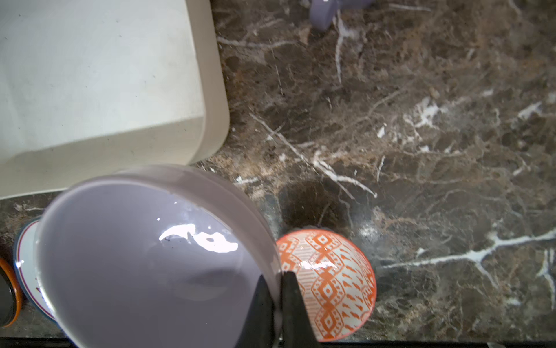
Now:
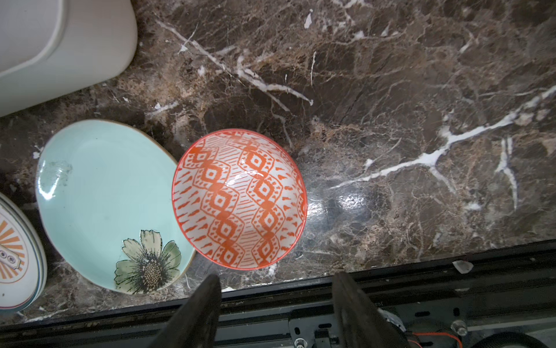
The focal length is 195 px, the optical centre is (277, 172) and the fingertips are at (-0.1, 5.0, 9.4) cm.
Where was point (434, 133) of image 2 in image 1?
[483, 235]
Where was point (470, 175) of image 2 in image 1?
[512, 275]
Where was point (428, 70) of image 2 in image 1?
[482, 184]
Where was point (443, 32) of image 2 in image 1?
[499, 157]
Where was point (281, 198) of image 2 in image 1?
[341, 274]
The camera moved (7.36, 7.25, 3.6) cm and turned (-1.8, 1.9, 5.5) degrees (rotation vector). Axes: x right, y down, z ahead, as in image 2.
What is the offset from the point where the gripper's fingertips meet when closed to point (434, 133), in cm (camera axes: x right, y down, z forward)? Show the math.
Match in image 1: (483, 235)
Lens distortion: small, but non-square pixels can throw off triangulation
Estimated depth ≈ 18.8 cm
Right of the camera ≈ 15.2 cm
Down from the camera ≈ -3.5 cm
From the fingertips = (right, down, depth) - fingertips = (15.2, -3.5, 18.8) - (-0.1, 5.0, 9.4) = (15.3, -8.5, 9.4) cm
Between the fingers? no
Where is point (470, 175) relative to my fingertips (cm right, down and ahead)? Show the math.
Match in image 1: (512, 275)
Lens distortion: small, but non-square pixels can throw off triangulation
Estimated depth ≈ 19.2 cm
Right of the camera = (x - centre x) × depth / focal length = (470 - 277) × 19.2 / 195 = 19.0 cm
Down from the camera = (y - centre y) × depth / focal length = (175 - 172) × 19.2 / 195 = 0.3 cm
From the fingertips = (right, down, depth) - fingertips = (19.0, 0.3, 19.2) - (-0.1, 5.0, 9.4) = (19.1, -4.7, 9.8) cm
Between the fingers? no
